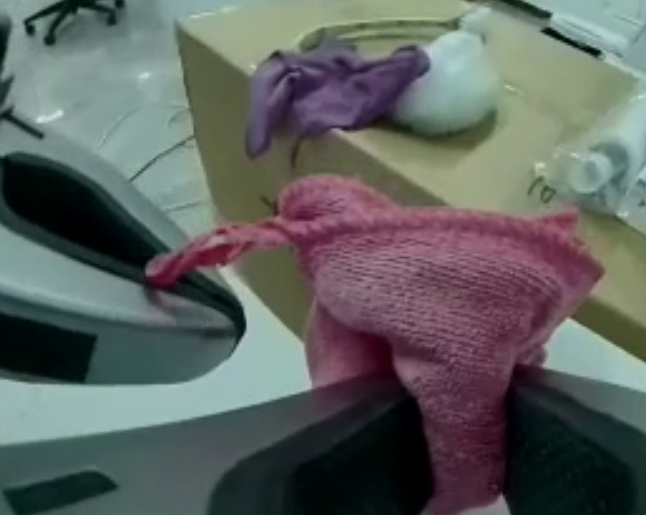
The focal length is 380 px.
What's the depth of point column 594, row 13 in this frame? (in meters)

It's 2.270 meters away.

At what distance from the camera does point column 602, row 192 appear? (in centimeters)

It's 27.4 centimeters away.

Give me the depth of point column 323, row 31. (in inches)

The camera is 19.1 inches from point column 323, row 31.

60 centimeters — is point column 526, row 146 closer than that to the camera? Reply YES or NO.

YES

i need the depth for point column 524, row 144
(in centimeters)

Roughly 35.7 centimeters from the viewpoint.

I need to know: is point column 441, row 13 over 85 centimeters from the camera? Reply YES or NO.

NO

